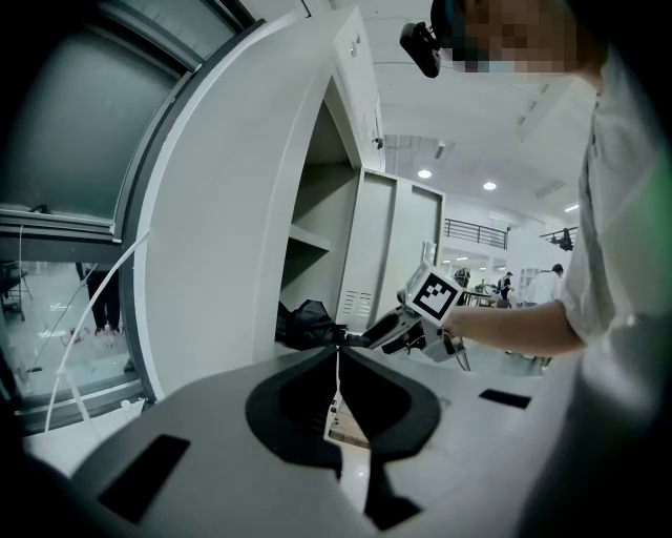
Estimate the camera's range to the spot at pixel x=197, y=281. Give it in m. Return JSON.
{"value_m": 0.116}
Estimate the camera's range to the spot at pixel x=327, y=160. Give it in m. Return JSON.
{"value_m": 0.388}
Estimate the camera's range to the spot at pixel x=258, y=146. Give it in m. Return JSON.
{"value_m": 0.109}
Estimate the camera's range to the spot at pixel x=405, y=213. Give it in m. Return JSON.
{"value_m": 0.381}
Estimate the camera's range to the spot at pixel x=382, y=311. Give it in m. Return JSON.
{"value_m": 0.387}
Estimate the camera's range to the spot at pixel x=244, y=162. Give it in m. Return JSON.
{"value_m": 0.111}
